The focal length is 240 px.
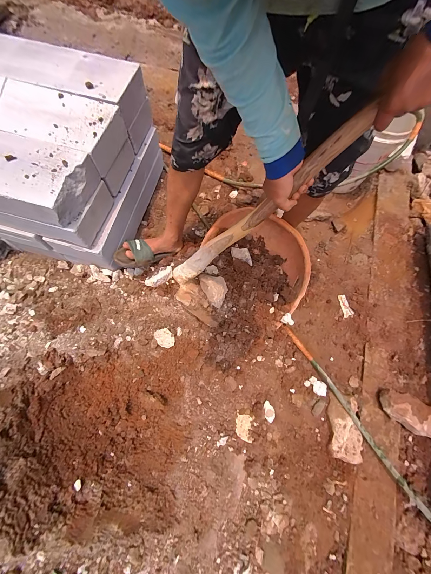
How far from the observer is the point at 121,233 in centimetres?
91.4

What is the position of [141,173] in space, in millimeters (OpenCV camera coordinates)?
(-298, -462, 976)

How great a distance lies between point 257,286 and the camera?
884mm

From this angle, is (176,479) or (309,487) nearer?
(176,479)

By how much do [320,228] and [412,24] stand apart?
88.6cm

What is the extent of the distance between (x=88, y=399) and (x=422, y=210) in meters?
1.737

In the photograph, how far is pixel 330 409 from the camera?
3.006 ft

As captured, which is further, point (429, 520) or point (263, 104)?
point (429, 520)

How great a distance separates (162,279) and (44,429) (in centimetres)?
56.8

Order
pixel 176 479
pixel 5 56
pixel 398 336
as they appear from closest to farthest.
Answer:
pixel 176 479 → pixel 5 56 → pixel 398 336

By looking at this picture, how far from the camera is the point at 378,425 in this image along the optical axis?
91.3 cm

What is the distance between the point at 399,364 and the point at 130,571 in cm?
108.2

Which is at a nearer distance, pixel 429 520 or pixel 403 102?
pixel 403 102

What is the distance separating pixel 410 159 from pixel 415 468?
1.478 m

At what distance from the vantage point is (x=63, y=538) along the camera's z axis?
51.2 cm

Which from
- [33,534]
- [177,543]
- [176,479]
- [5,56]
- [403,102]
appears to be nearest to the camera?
[403,102]

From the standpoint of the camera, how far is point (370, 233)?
4.002 feet

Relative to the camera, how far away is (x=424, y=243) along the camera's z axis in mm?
1159

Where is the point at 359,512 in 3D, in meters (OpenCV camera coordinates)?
(0.495, 0.774, 0.825)

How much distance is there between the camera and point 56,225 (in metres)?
0.685

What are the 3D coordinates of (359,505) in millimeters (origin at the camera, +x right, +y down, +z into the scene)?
(497, 758, 831)

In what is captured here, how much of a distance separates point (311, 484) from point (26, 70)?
5.468 feet

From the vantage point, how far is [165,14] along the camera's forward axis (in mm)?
1776
